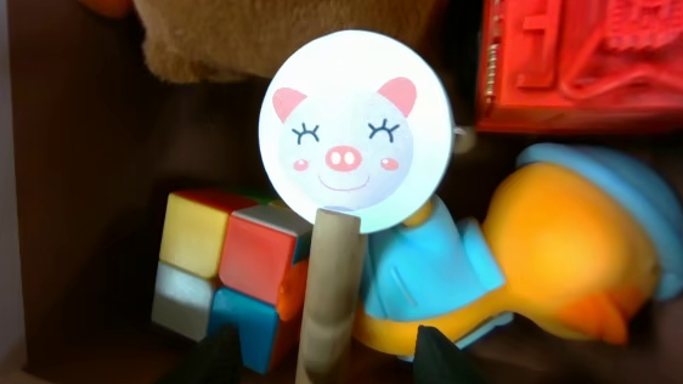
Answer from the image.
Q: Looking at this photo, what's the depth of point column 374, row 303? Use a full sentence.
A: The range from the camera to point column 374, row 303 is 4.6 inches.
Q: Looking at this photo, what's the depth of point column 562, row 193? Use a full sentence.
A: The range from the camera to point column 562, row 193 is 4.2 inches.
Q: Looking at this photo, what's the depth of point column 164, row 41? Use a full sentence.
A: The range from the camera to point column 164, row 41 is 4.6 inches.
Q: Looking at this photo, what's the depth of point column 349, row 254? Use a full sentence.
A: The range from the camera to point column 349, row 254 is 3.9 inches.
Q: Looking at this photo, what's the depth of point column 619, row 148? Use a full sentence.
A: The range from the camera to point column 619, row 148 is 4.7 inches.
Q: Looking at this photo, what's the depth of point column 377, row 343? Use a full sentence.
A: The range from the camera to point column 377, row 343 is 4.8 inches.
